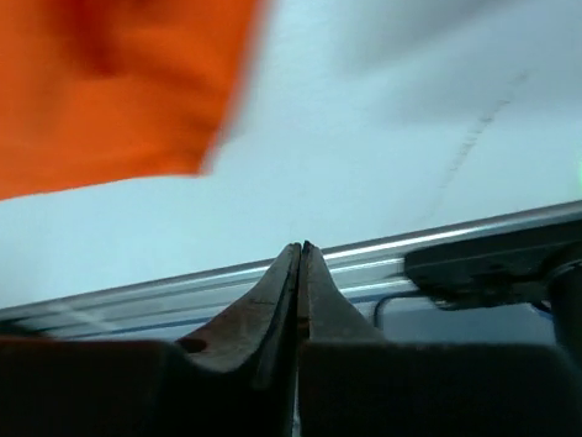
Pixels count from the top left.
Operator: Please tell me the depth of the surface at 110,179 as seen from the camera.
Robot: 24 cm
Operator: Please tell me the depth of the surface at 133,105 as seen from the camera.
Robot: 19 cm
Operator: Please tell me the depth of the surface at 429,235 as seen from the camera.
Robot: 25 cm
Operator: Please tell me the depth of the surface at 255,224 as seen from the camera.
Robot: 27 cm
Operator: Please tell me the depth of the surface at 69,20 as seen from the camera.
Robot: 16 cm
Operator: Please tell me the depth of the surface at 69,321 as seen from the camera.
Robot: 48 cm
